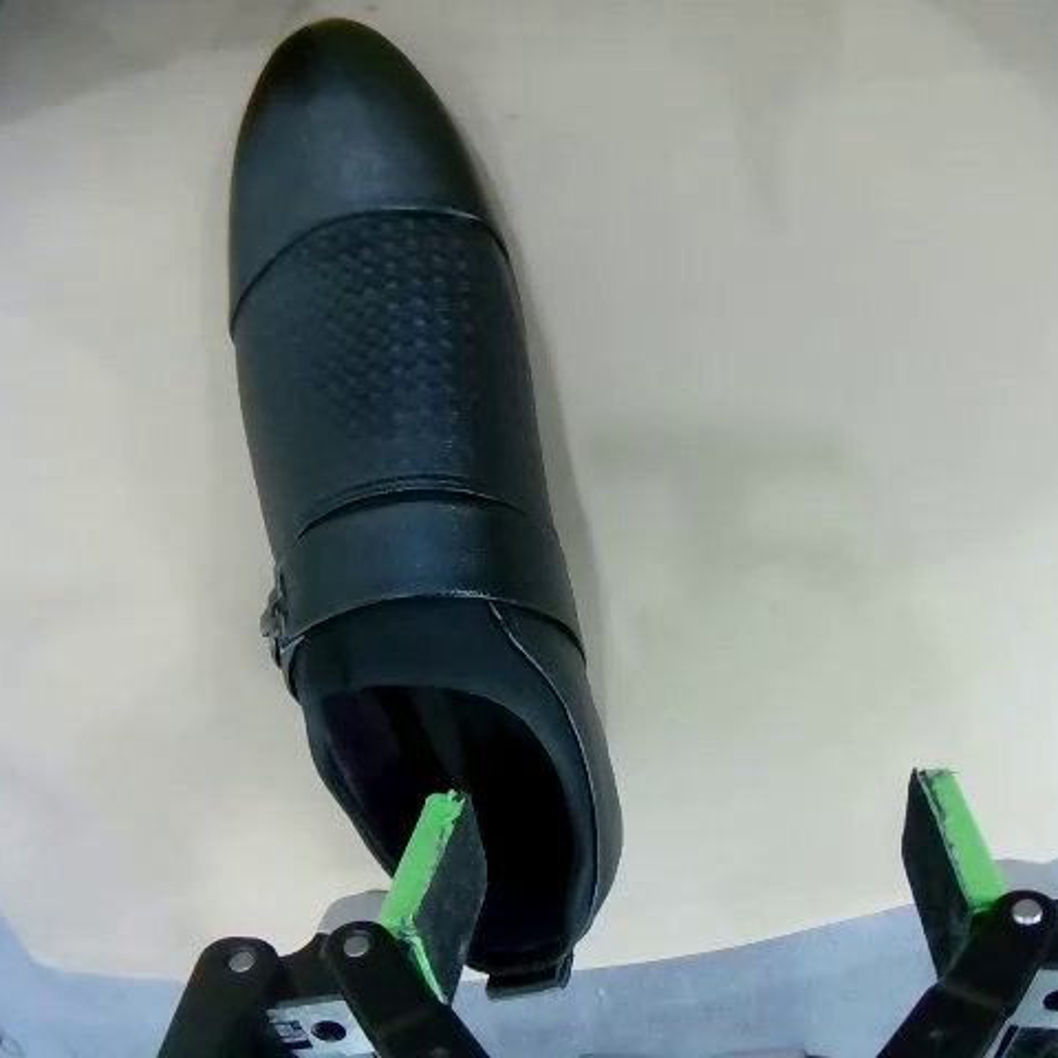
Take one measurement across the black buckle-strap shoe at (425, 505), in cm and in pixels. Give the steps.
Real size ≈ 7.2 cm
Opposite edges: (269, 536), (546, 481)
Apparent size = √((546 - 269)² + (536 - 481)²) = 282 px
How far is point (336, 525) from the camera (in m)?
0.167
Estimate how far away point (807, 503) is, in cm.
25.7
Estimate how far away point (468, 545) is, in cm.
16.8
